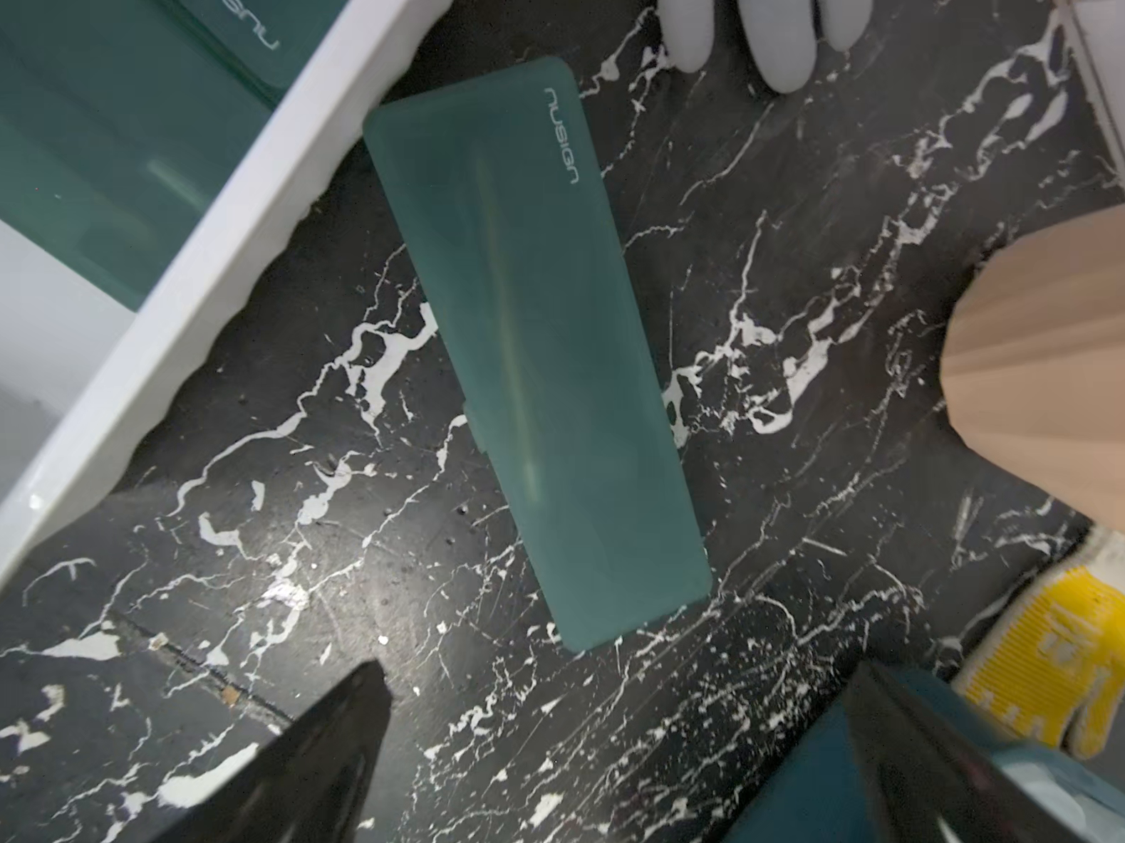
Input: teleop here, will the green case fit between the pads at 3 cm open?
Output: No.
